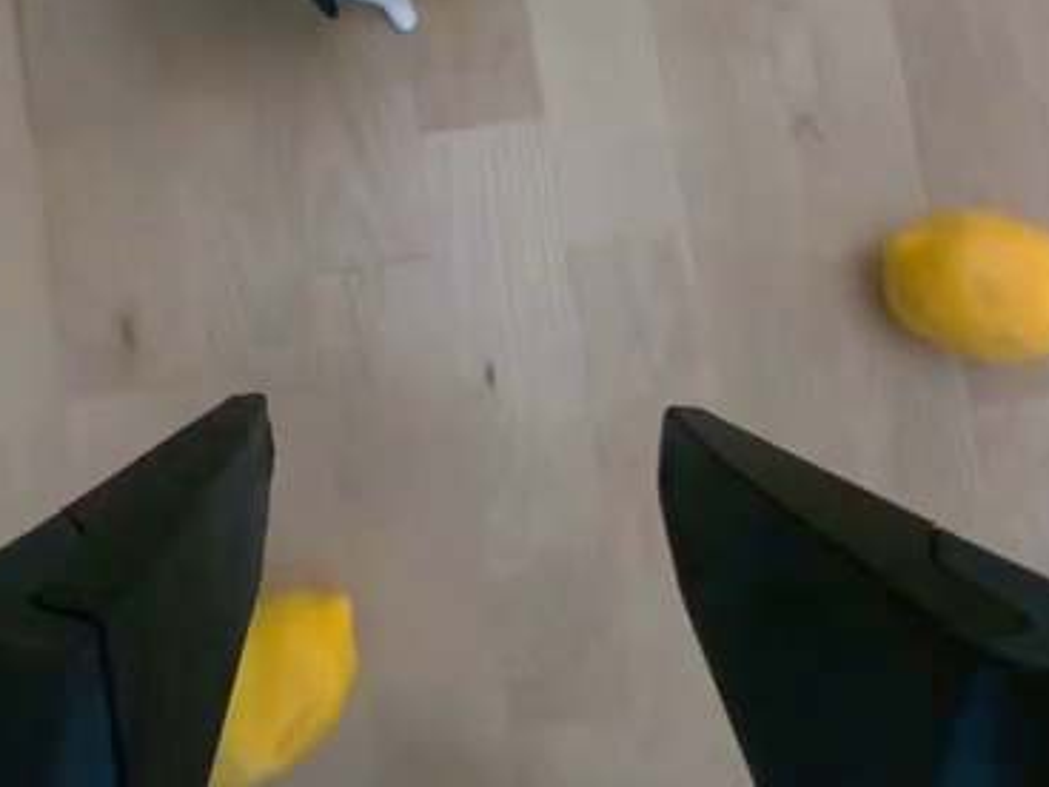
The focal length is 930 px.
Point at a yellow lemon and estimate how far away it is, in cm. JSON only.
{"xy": [990, 283], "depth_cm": 30.0}
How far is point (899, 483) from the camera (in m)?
0.333
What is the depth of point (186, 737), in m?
0.075
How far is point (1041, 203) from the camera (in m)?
0.348
